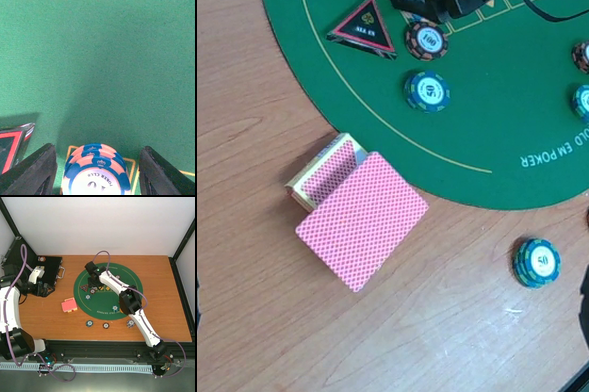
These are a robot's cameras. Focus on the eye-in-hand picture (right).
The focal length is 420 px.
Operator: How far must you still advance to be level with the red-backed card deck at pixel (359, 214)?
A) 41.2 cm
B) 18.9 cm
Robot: B) 18.9 cm
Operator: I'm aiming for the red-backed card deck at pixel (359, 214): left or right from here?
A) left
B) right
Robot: A) left
